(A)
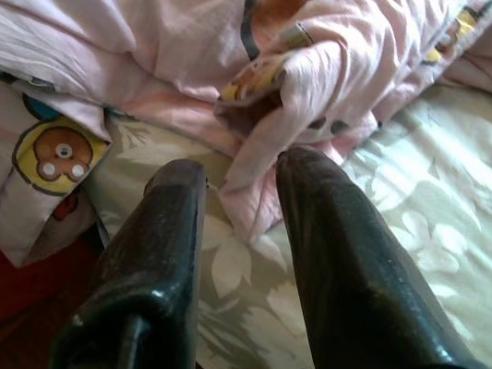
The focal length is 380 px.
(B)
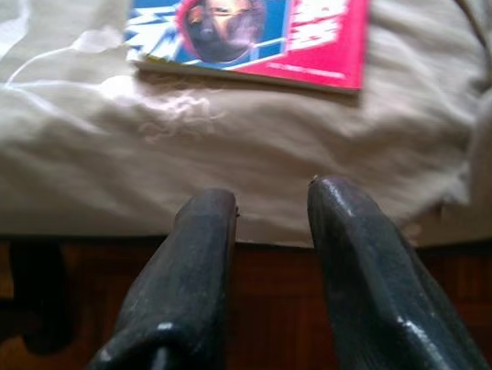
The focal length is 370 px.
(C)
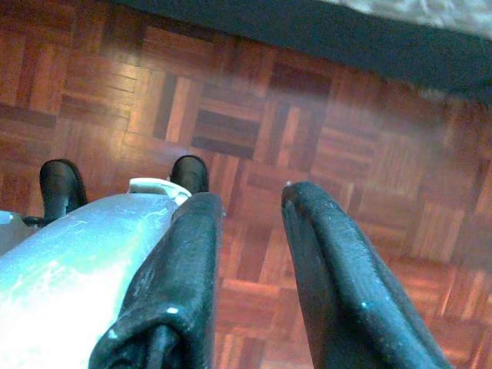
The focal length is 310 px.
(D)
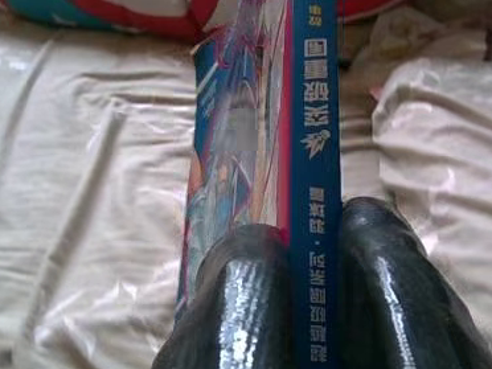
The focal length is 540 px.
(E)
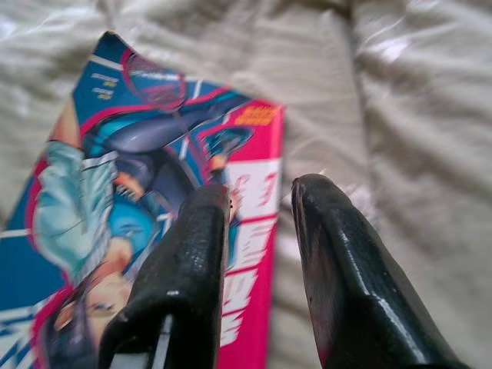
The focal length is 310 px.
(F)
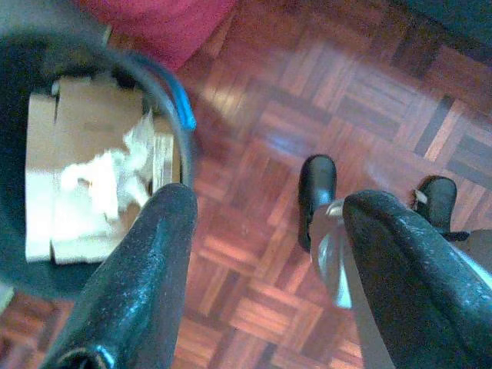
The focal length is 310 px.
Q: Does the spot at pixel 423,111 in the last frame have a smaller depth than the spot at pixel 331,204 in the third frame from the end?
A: No.
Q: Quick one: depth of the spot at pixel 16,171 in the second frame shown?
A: 10 inches.
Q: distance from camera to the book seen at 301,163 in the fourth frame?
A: 4 inches.
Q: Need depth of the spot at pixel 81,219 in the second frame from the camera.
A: 11 inches.
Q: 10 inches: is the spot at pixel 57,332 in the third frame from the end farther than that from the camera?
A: Yes.
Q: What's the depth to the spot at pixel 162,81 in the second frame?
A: 9 inches.
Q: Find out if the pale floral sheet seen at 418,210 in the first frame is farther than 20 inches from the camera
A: No.
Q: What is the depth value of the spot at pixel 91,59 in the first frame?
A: 11 inches.
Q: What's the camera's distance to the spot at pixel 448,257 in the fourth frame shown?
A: 19 inches.
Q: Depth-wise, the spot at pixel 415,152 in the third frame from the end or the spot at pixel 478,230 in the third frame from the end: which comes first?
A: The spot at pixel 478,230 in the third frame from the end.
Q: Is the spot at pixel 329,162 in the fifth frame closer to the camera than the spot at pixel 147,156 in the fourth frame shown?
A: Yes.
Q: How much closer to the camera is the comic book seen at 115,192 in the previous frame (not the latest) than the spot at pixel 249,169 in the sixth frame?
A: 18 inches.
